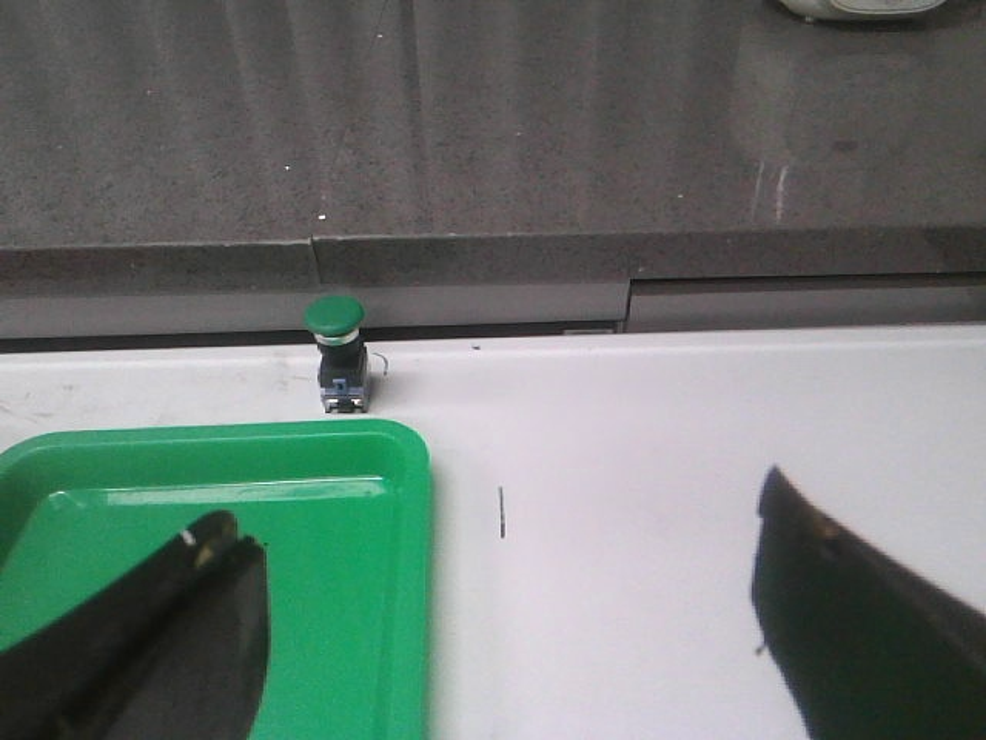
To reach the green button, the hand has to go left.
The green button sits 48.4 centimeters from the camera.
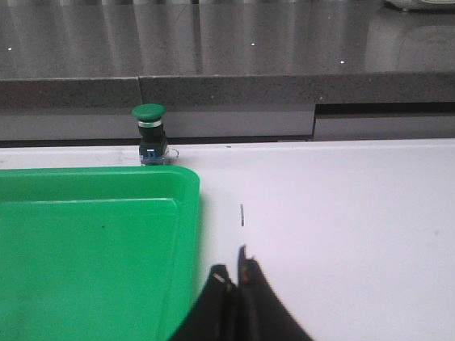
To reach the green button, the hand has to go left.
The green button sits 44.7 centimeters from the camera.
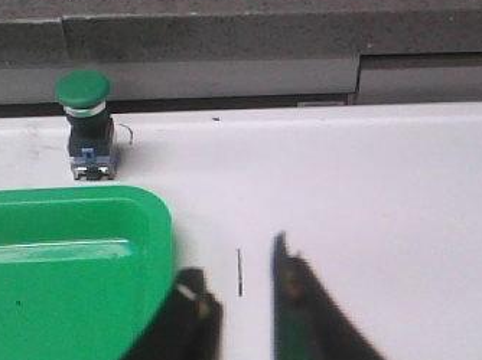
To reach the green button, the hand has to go left.
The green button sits 48.3 centimeters from the camera.
